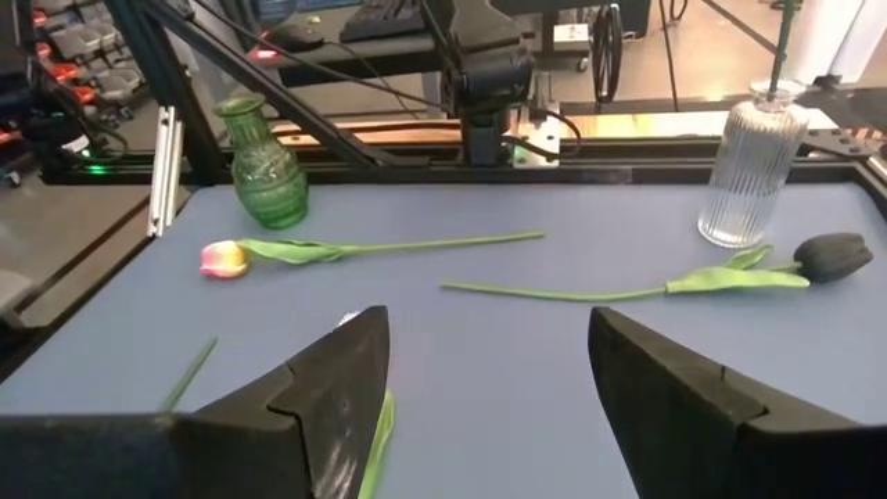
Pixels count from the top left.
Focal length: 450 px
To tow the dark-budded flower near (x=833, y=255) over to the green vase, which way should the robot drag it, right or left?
left

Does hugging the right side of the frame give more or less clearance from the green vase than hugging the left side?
more

